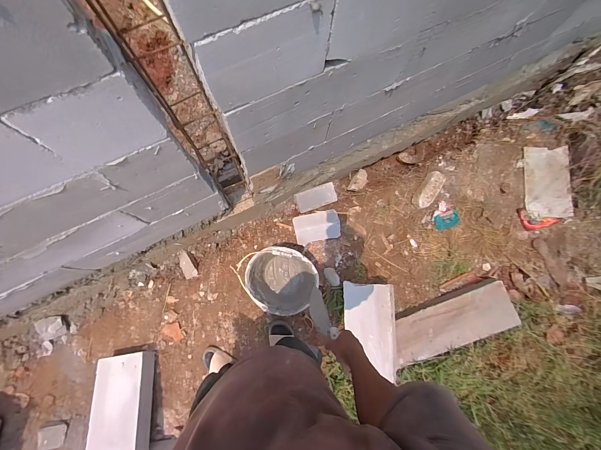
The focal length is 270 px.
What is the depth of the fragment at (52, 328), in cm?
127.2
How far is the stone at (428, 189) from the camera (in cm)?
130.3
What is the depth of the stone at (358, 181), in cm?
148.4
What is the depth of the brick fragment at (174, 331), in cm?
127.1
